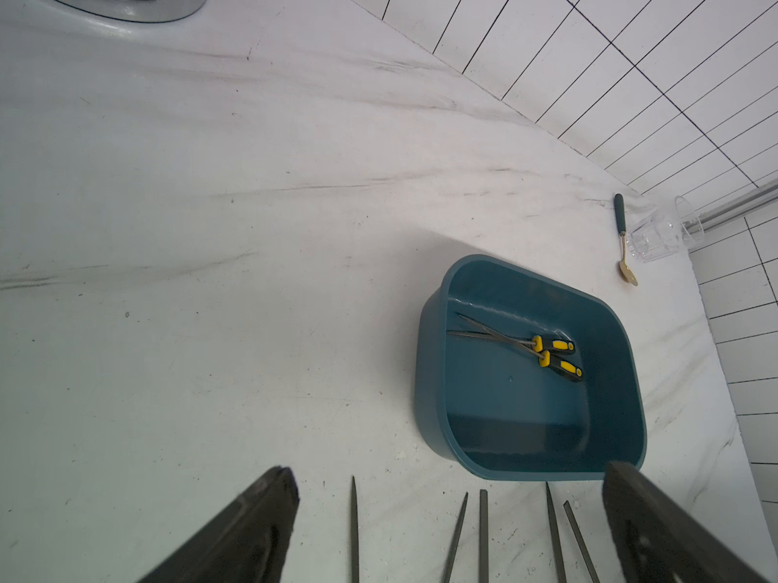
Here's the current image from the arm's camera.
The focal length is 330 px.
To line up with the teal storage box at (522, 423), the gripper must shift right.
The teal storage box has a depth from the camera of 13.0 inches.
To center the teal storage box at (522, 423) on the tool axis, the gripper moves 3.4 inches to the right and 6.8 inches down.
